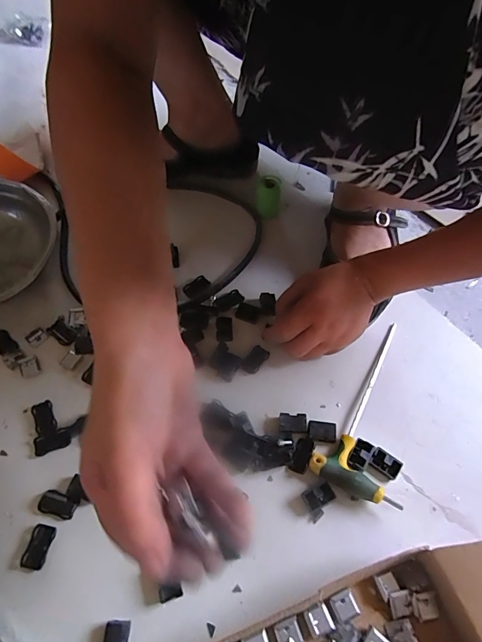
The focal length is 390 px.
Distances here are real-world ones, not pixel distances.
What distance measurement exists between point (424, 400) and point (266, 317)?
196 mm

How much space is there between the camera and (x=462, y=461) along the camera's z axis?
15.48 inches

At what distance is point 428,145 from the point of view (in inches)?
6.10

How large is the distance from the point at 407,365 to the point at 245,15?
41.8 centimetres

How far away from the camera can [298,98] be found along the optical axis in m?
0.163

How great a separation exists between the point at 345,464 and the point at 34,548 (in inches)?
11.23

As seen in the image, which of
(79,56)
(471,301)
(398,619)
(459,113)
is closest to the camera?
(459,113)

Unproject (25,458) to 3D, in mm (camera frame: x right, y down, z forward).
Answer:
(-210, 134, 377)

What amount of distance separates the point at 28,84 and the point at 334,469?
818mm

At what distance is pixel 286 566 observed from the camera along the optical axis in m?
0.336

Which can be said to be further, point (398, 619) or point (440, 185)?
point (398, 619)

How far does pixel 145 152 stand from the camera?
11.10 inches

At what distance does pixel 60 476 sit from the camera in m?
0.363

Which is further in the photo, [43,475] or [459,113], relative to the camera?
[43,475]

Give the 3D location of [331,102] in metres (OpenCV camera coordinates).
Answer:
(0.037, -0.090, 0.159)

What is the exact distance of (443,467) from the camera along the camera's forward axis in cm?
38.9

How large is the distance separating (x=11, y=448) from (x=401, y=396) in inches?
15.89

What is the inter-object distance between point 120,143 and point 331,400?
0.315 meters

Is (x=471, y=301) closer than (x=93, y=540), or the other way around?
(x=93, y=540)

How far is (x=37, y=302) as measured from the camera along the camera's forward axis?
18.41 inches

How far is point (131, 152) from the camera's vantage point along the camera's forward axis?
27.7 cm

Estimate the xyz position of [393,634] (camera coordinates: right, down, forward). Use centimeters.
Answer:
(11.9, 24.6, 30.3)

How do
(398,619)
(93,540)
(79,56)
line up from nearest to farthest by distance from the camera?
(79,56) < (398,619) < (93,540)
